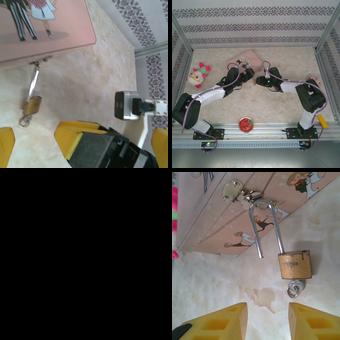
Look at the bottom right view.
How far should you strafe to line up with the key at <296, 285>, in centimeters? About 3.0 centimetres right.
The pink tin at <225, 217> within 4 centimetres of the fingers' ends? no
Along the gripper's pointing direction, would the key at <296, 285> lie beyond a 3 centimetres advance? yes
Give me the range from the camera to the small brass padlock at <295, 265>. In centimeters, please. Depth: 12.7 centimetres.
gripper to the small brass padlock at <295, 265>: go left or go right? Right, judging by the image.
